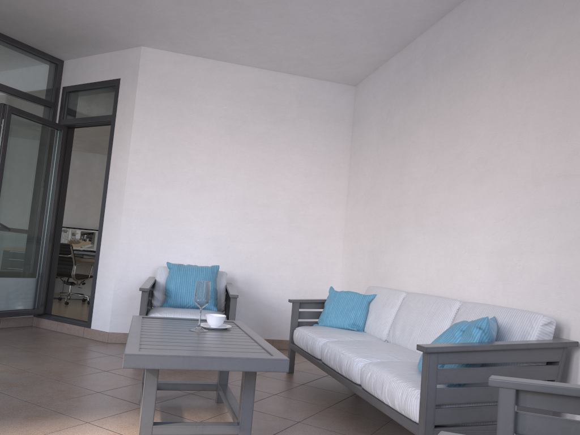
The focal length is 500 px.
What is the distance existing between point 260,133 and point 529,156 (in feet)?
9.75

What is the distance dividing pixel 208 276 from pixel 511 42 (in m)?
3.04

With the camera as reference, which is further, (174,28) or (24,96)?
(24,96)

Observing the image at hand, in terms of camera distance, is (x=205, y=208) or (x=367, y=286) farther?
(x=205, y=208)

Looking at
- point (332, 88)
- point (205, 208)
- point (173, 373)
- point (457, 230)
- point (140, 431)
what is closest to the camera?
point (140, 431)

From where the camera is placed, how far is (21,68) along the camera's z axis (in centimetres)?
517

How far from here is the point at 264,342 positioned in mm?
2639

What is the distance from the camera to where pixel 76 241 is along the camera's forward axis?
29.7 ft

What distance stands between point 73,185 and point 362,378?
7.97 meters

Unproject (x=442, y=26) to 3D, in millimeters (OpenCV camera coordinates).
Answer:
(1189, -1489, 3913)

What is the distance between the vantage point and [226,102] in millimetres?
5173

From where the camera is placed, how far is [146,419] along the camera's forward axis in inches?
89.6

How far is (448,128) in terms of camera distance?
367cm

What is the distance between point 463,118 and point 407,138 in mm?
788

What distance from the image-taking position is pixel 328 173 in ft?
17.8

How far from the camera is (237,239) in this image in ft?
16.8

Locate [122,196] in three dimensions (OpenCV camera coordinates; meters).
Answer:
(-1.62, -0.21, 4.86)

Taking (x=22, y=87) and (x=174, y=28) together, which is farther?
(x=22, y=87)

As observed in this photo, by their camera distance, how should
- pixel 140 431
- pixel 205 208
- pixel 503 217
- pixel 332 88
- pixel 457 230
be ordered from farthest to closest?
pixel 332 88 → pixel 205 208 → pixel 457 230 → pixel 503 217 → pixel 140 431

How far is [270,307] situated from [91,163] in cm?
578

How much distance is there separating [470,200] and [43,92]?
4530mm

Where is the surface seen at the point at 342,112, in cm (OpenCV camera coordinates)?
(58, -115, 552)

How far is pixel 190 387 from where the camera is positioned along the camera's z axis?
10.1 feet
